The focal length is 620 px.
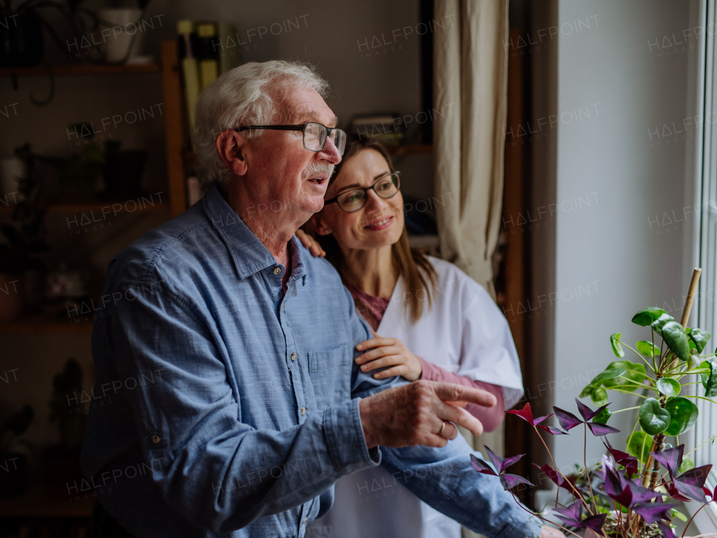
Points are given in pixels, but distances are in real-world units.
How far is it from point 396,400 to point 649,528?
615mm

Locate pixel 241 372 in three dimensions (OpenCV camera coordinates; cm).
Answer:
(-21, 19, 113)

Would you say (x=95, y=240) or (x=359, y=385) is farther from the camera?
(x=95, y=240)

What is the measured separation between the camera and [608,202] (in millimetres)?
1723

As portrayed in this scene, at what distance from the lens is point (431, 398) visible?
974 mm

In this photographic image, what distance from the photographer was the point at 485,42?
6.12 ft

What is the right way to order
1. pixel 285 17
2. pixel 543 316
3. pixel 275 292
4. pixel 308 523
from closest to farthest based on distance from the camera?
pixel 275 292 < pixel 308 523 < pixel 543 316 < pixel 285 17

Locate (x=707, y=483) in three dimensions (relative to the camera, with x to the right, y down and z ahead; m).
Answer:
(0.84, 0.52, 1.49)

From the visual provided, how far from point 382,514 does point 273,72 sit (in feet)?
3.54

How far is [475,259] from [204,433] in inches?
48.7

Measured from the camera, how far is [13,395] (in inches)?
104

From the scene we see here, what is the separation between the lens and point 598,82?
1.68m

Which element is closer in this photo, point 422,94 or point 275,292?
point 275,292

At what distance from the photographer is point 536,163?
1968mm

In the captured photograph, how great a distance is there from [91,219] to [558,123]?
1.82 meters

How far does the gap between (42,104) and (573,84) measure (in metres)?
1.98

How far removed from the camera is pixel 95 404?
46.3 inches

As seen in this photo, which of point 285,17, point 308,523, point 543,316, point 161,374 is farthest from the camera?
point 285,17

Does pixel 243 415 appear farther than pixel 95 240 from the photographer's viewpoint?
No

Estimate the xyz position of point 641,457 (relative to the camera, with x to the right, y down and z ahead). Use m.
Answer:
(0.56, 0.37, 1.22)

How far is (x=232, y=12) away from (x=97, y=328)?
1.58 metres

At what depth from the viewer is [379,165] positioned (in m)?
1.65

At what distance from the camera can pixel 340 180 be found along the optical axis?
1.62m
